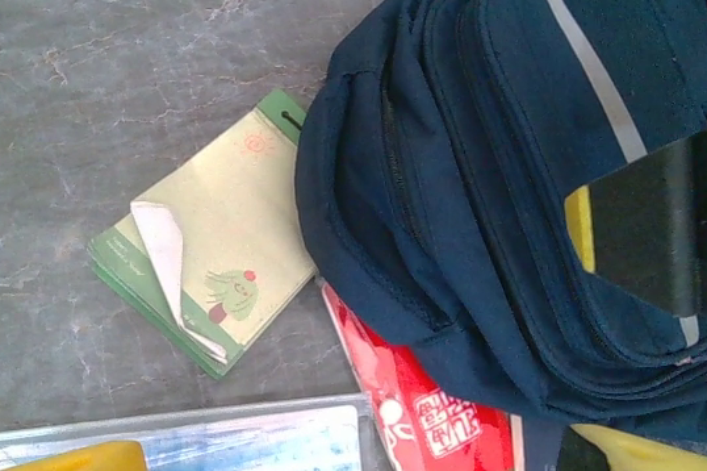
Q: For someone standing behind the camera and looking the same way, is the green-edged notepad to their left or right? Answer in JSON.
A: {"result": "left"}
Q: Measuring horizontal pixel position from the image's left edge, is the green-edged notepad nearer to that edge than the red packet at (448, 445)? Answer in JSON.
A: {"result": "yes"}
